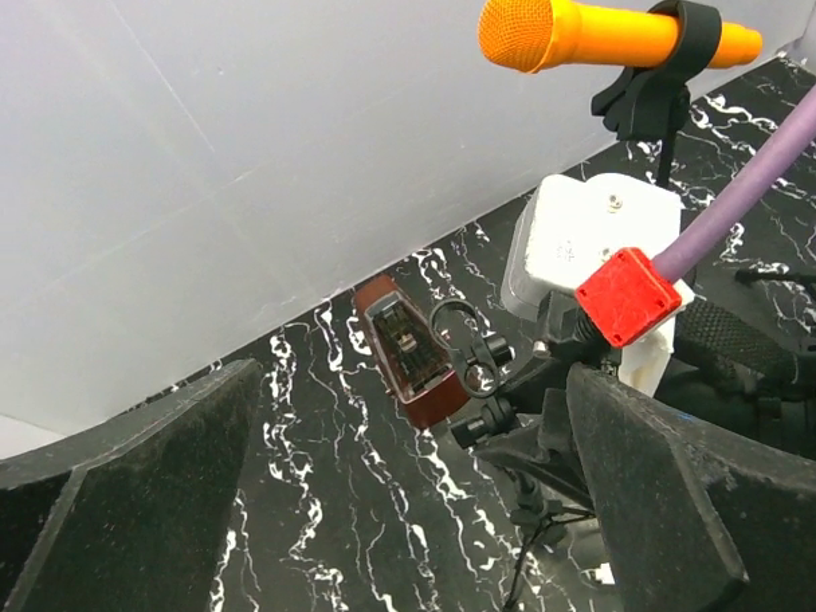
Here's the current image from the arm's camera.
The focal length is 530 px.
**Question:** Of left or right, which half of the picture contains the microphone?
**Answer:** right

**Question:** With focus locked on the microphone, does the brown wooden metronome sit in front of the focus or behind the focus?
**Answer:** behind the focus

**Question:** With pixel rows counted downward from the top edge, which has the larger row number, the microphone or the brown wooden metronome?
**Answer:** the brown wooden metronome

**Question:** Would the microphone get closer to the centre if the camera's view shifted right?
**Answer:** yes

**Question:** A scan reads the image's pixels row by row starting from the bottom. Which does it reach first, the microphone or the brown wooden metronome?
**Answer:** the brown wooden metronome

